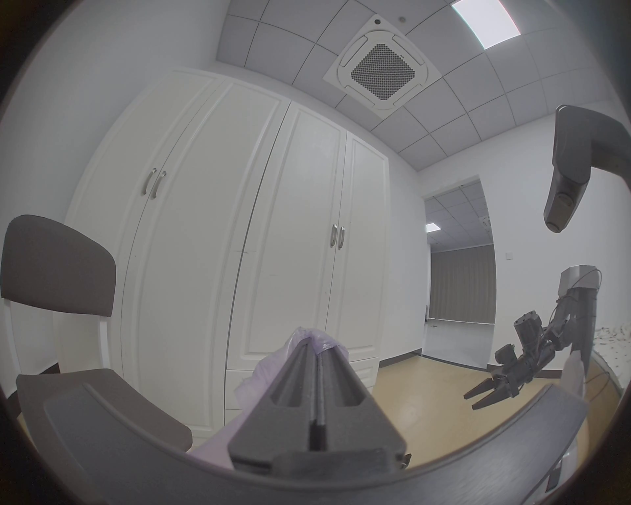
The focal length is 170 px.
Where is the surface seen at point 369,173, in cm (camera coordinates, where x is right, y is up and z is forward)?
(34.1, 50.0, 99.0)

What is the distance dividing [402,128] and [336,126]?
164.5 centimetres

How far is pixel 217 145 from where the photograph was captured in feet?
1.882

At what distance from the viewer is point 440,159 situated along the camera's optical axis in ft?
6.961

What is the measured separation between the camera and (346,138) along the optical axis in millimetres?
940

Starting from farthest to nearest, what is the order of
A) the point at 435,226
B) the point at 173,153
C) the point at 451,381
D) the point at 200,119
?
1. the point at 435,226
2. the point at 451,381
3. the point at 200,119
4. the point at 173,153

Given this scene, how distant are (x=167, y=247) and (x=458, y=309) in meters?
7.725

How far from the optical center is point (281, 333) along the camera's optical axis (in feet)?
2.042

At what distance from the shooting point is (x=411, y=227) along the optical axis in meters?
2.158

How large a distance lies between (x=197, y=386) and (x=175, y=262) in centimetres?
45.6

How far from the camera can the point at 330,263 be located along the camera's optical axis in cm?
77.0

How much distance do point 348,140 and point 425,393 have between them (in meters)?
1.997

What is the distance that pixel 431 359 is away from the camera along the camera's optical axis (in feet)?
5.775

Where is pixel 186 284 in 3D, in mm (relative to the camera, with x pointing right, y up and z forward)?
(-434, -107, 483)

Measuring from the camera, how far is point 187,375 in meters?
0.429

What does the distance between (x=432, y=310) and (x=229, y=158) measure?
26.142 feet

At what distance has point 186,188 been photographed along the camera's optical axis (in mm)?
509

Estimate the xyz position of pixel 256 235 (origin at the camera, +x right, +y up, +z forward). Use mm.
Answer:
(-222, 66, 624)

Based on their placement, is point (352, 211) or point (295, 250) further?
point (352, 211)

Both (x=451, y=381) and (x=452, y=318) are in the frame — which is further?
(x=452, y=318)

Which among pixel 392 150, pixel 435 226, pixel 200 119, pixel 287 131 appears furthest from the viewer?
pixel 435 226

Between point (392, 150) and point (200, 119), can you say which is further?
point (392, 150)

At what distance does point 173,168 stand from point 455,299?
7.833 meters
